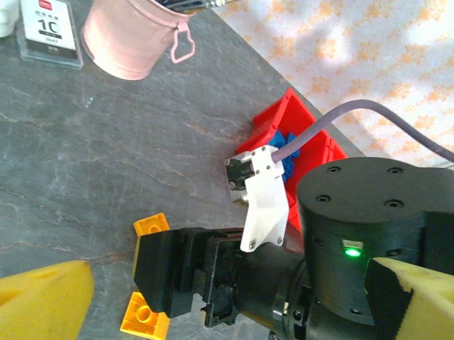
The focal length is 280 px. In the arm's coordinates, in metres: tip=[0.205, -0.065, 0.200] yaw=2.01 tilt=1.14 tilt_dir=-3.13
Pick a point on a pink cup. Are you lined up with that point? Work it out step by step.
Pink cup: pixel (135, 35)
Going straight down, the gripper lands at: (68, 305)
Gap right in the picture ≈ -0.017 m (as if seen from straight overhead; perspective puts the point's pixel right of the landing spot)
Gap up in the picture ≈ 0.255 m
Picture right, in the arm's axes = (cos(yaw), sin(yaw)) = (cos(2.01), sin(2.01)) = (-0.425, 0.905)
Picture up, in the arm's axes = (-sin(yaw), cos(yaw)) = (-0.905, -0.425)
Move = gap right * picture right + gap up * picture up = -0.017 * (-0.425, 0.905) + 0.255 * (-0.905, -0.425) = (-0.224, -0.124) m
New position = tip + move = (0.205, -0.065) + (-0.224, -0.124) = (-0.019, -0.189) m
Distance to move = sqrt((-0.224)^2 + (-0.124)^2) = 0.256 m
Lined up (within 0.02 m)? 0.256 >= 0.02, so no
